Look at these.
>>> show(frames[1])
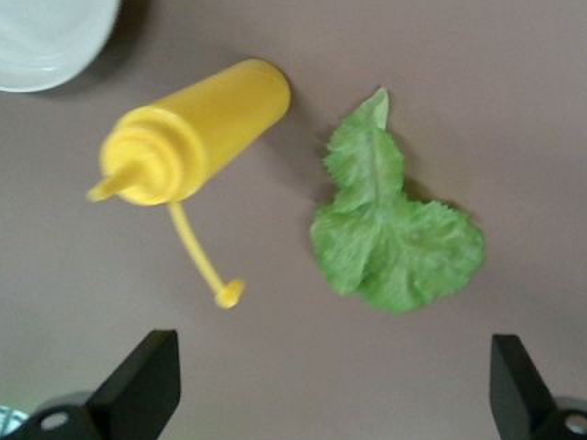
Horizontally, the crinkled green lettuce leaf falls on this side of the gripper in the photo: right
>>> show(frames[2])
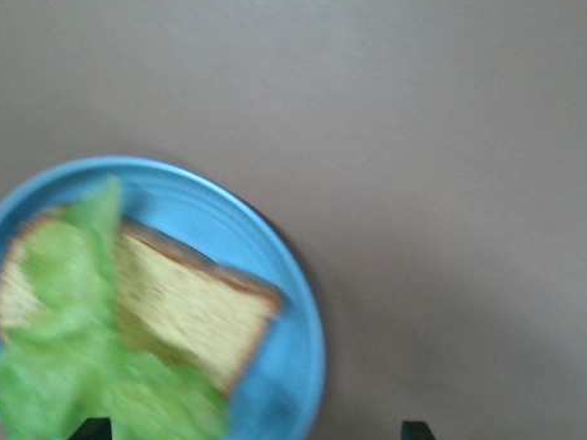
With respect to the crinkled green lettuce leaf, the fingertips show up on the right side of the frame.
